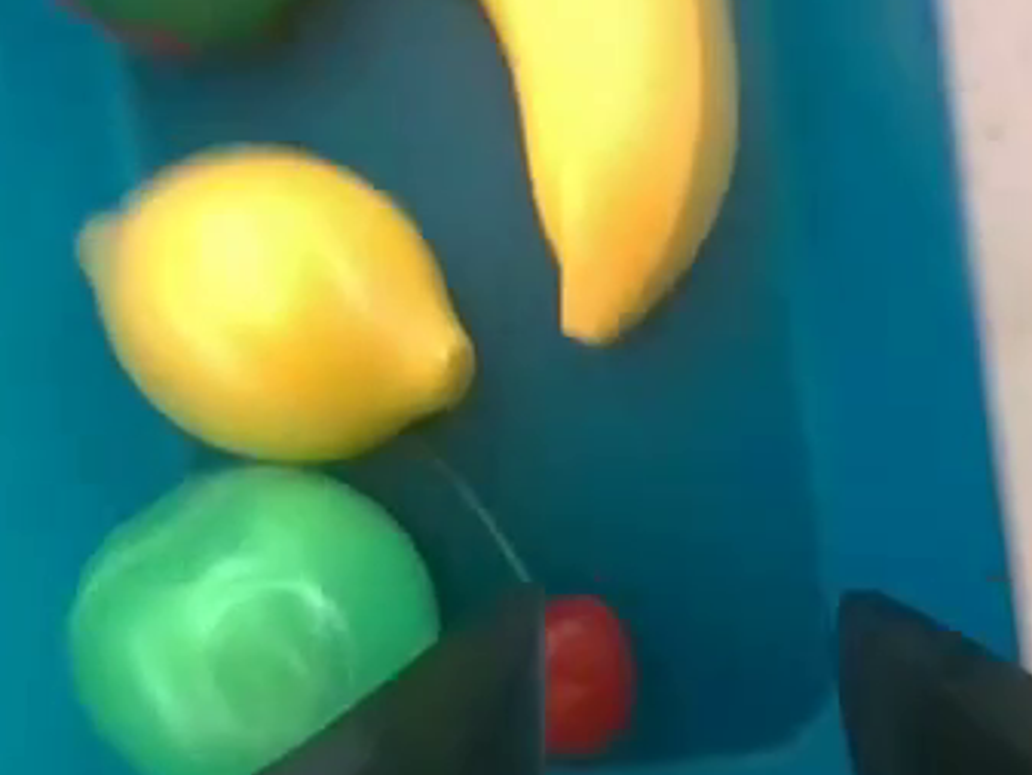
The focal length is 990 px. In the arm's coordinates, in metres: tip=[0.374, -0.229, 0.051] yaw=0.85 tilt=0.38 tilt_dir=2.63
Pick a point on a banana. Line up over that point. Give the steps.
Banana: at (610, 10)
Going straight down, the gripper lands at: (681, 605)
Offset right in the picture ~ -0.009 m
Offset up in the picture ~ 0.081 m
Picture right, in the arm's axes = (cos(yaw), sin(yaw)) = (cos(0.85), sin(0.85)) = (0.660, 0.751)
Picture up, in the arm's axes = (-sin(yaw), cos(yaw)) = (-0.751, 0.660)
Move = offset right * picture right + offset up * picture up = -0.009 * (0.660, 0.751) + 0.081 * (-0.751, 0.660) = (-0.067, 0.047) m
Target = tip + move = (0.374, -0.229) + (-0.067, 0.047) = (0.307, -0.182) m
Length of the move = sqrt((-0.067)**2 + 0.047**2) = 0.082 m
Lined up before moving (within 0.02 m)? 0.082 >= 0.02, so no
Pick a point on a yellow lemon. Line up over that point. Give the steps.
Yellow lemon: at (292, 344)
Going straight down, the gripper lands at: (681, 605)
Offset right in the picture ~ -0.050 m
Offset up in the picture ~ 0.037 m
Picture right, in the arm's axes = (cos(yaw), sin(yaw)) = (cos(0.85), sin(0.85)) = (0.660, 0.751)
Picture up, in the arm's axes = (-sin(yaw), cos(yaw)) = (-0.751, 0.660)
Move = offset right * picture right + offset up * picture up = -0.050 * (0.660, 0.751) + 0.037 * (-0.751, 0.660) = (-0.061, -0.013) m
Target = tip + move = (0.374, -0.229) + (-0.061, -0.013) = (0.313, -0.242) m
Length of the move = sqrt((-0.061)**2 + (-0.013)**2) = 0.062 m
Lined up before moving (within 0.02 m)? 0.062 >= 0.02, so no
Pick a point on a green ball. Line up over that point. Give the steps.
Green ball: at (258, 604)
Going straight down, the gripper lands at: (681, 605)
Offset right in the picture ~ -0.054 m
Offset up in the picture ~ 0.003 m
Picture right, in the arm's axes = (cos(yaw), sin(yaw)) = (cos(0.85), sin(0.85)) = (0.660, 0.751)
Picture up, in the arm's axes = (-sin(yaw), cos(yaw)) = (-0.751, 0.660)
Move = offset right * picture right + offset up * picture up = -0.054 * (0.660, 0.751) + 0.003 * (-0.751, 0.660) = (-0.038, -0.039) m
Target = tip + move = (0.374, -0.229) + (-0.038, -0.039) = (0.336, -0.268) m
Length of the move = sqrt((-0.038)**2 + (-0.039)**2) = 0.054 m
Lined up before moving (within 0.02 m)? 0.054 >= 0.02, so no
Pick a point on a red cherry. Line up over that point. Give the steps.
Red cherry: at (589, 660)
Going straight down, the gripper lands at: (681, 605)
Offset right in the picture ~ -0.013 m
Offset up in the picture ~ -0.008 m
Picture right, in the arm's axes = (cos(yaw), sin(yaw)) = (cos(0.85), sin(0.85)) = (0.660, 0.751)
Picture up, in the arm's axes = (-sin(yaw), cos(yaw)) = (-0.751, 0.660)
Move = offset right * picture right + offset up * picture up = -0.013 * (0.660, 0.751) + (-0.008) * (-0.751, 0.660) = (-0.003, -0.015) m
Target = tip + move = (0.374, -0.229) + (-0.003, -0.015) = (0.371, -0.244) m
Length of the move = sqrt((-0.003)**2 + (-0.015)**2) = 0.015 m
Lined up before moving (within 0.02 m)? 0.015 < 0.02, so yes
